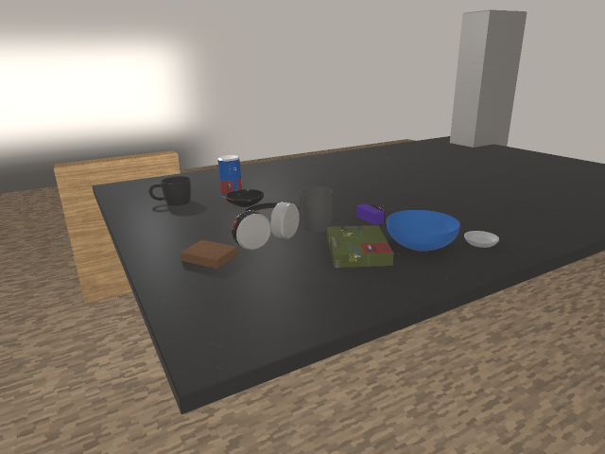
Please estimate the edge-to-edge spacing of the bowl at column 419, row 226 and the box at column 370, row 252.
12 millimeters
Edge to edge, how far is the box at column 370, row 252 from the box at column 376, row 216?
77 millimeters
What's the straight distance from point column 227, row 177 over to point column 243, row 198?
81 millimeters
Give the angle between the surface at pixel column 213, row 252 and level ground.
0 deg
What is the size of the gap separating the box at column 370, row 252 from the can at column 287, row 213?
77 millimeters
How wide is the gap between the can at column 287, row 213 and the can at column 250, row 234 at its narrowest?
7 millimeters
